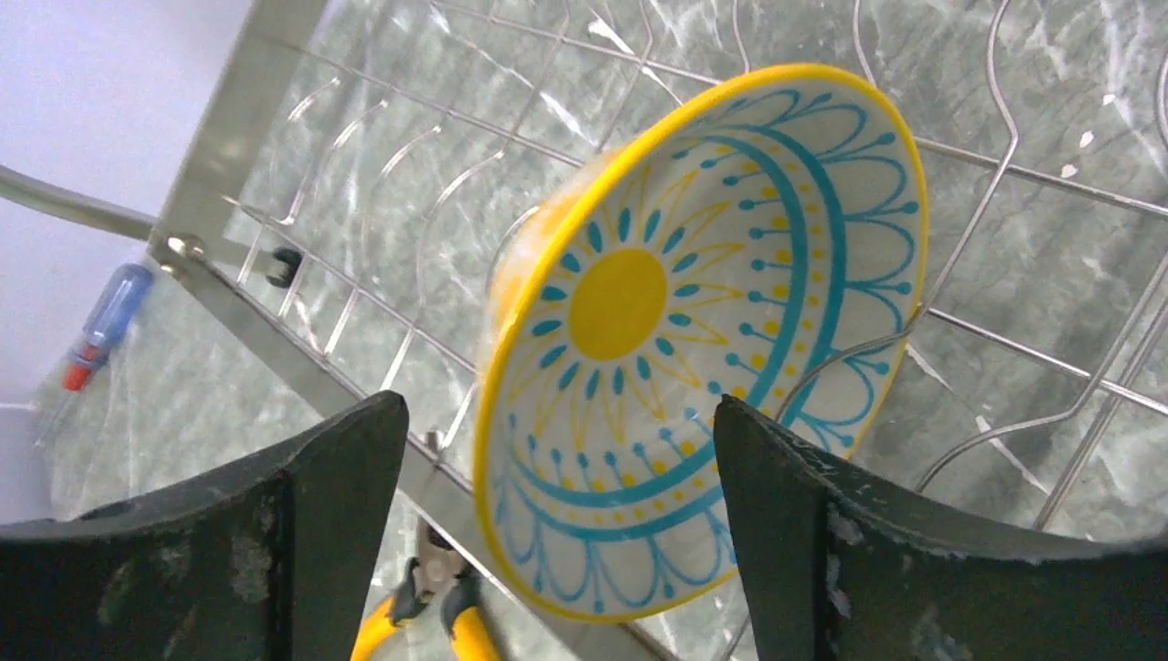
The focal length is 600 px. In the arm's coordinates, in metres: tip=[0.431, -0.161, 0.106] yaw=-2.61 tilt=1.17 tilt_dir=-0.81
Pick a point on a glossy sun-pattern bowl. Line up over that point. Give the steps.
Glossy sun-pattern bowl: pixel (796, 244)
Where the gripper would land: (677, 428)
Offset right in the image ≈ 0.056 m
Offset up in the image ≈ 0.041 m
Image right, in the arm's axes = (cos(yaw), sin(yaw)) = (cos(-2.61), sin(-2.61)) = (-0.862, -0.507)
Image up, in the arm's axes = (-sin(yaw), cos(yaw)) = (0.507, -0.862)
Move = offset right × image right + offset up × image up = 0.056 × (-0.862, -0.507) + 0.041 × (0.507, -0.862) = (-0.027, -0.064) m
Target = tip + move = (0.431, -0.161) + (-0.027, -0.064) = (0.404, -0.225) m
Distance to move = √((-0.027)² + (-0.064)²) = 0.069 m
Lined up before the move (within 0.02 m)? 0.069 ≥ 0.02, so no
